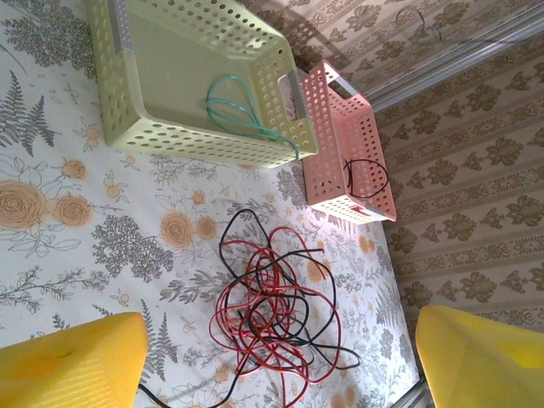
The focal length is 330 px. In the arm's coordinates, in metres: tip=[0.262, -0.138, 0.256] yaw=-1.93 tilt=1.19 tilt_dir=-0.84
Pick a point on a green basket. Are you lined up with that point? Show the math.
Green basket: pixel (163, 50)
Going straight down, the gripper lands at: (23, 367)
Offset right in the image: about 0.033 m
Offset up in the image: about 0.367 m
Image right, in the arm's axes = (cos(yaw), sin(yaw)) = (cos(-1.93), sin(-1.93)) = (-0.352, -0.936)
Image up, in the arm's axes = (-sin(yaw), cos(yaw)) = (0.936, -0.352)
Move = offset right * image right + offset up * image up = 0.033 * (-0.352, -0.936) + 0.367 * (0.936, -0.352) = (0.332, -0.160) m
Target = tip + move = (0.262, -0.138) + (0.332, -0.160) = (0.594, -0.298) m
Length of the move = sqrt(0.332^2 + (-0.160)^2) = 0.369 m
Lined up (within 0.02 m)? 0.369 >= 0.02, so no
